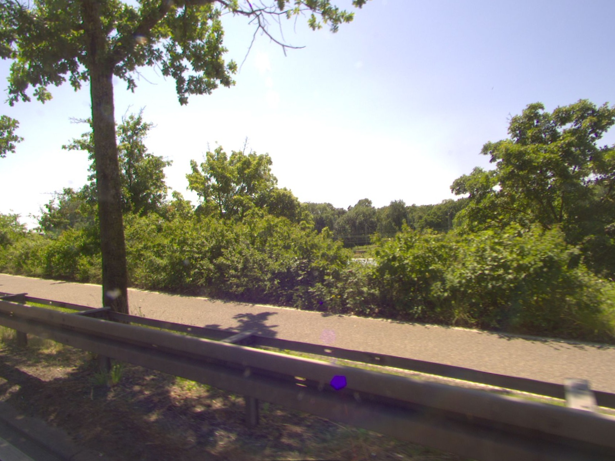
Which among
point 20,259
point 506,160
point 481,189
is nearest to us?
point 506,160

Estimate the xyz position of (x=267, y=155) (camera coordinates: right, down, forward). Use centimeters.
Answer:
(-130, -233, 1217)

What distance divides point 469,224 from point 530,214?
2328mm

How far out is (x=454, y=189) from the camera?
11799 millimetres

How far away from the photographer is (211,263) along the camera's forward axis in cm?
887

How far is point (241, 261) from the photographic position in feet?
25.5

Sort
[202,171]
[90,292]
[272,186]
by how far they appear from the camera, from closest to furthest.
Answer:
[90,292], [202,171], [272,186]

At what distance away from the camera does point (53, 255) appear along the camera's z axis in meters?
12.9

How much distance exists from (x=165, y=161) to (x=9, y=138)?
207 inches

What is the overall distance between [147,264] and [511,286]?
8.41 m

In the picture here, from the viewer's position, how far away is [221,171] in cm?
1146

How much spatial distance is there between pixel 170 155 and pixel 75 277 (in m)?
6.27

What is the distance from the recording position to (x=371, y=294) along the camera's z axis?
6029mm

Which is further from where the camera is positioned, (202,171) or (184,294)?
(202,171)

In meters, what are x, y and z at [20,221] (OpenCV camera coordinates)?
(-19.50, -0.57, 25.40)

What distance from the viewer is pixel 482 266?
5257 millimetres

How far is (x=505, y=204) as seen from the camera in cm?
1110

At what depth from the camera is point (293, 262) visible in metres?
7.29

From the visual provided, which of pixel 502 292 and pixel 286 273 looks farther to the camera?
pixel 286 273

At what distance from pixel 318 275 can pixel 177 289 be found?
12.7ft

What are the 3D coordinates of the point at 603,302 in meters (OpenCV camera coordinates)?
(3.79, 0.89, 4.87)

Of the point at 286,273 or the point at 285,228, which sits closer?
the point at 286,273

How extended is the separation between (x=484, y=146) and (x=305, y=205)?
5.73 m
